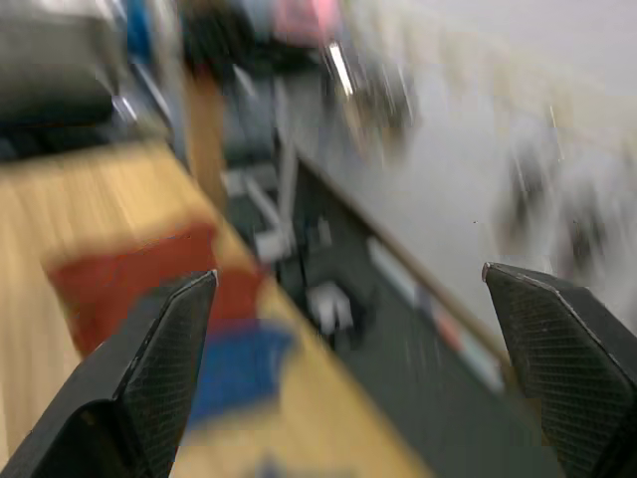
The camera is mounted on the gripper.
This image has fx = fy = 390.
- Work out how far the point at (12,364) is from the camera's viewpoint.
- 321 mm.
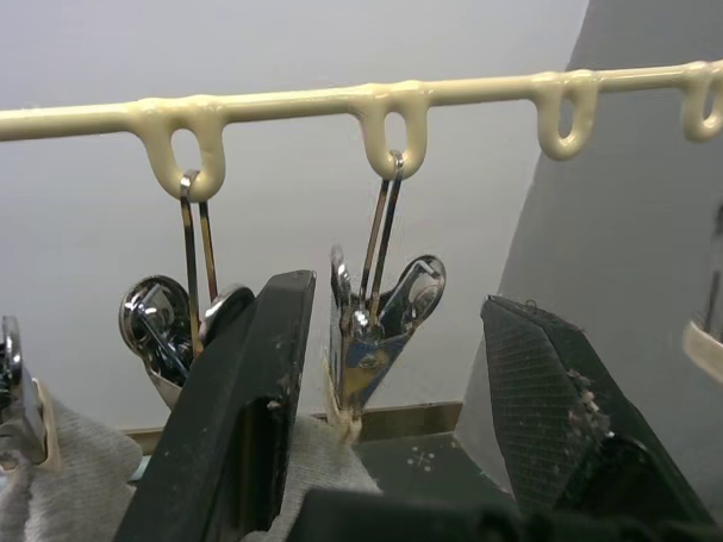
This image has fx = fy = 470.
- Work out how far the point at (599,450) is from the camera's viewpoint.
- 64 mm.
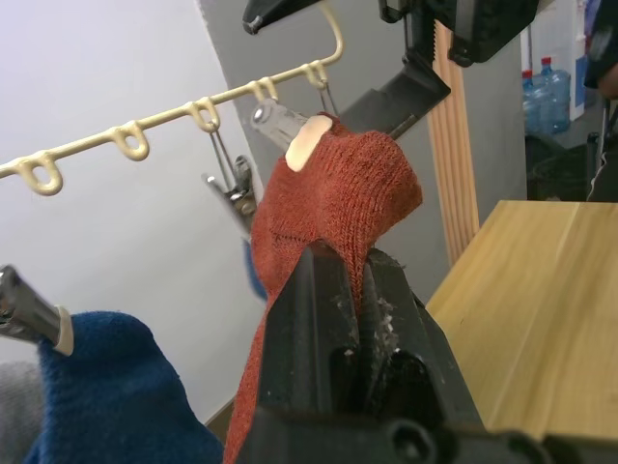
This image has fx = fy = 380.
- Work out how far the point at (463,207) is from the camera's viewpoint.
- 532 mm.
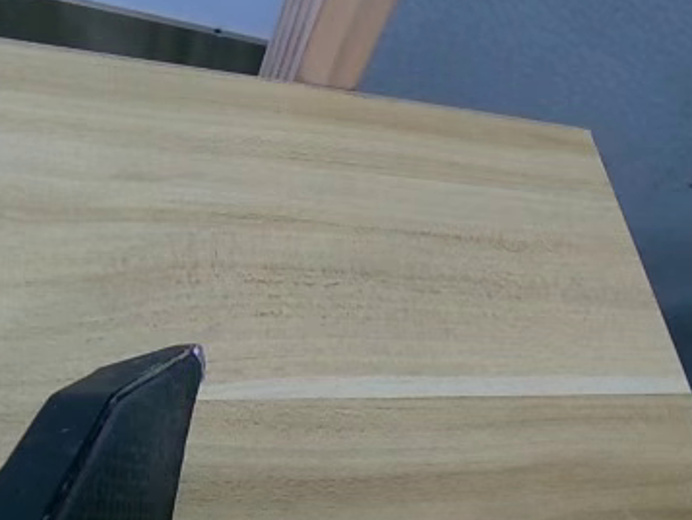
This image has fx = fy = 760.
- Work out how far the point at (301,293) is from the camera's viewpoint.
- 188 mm.
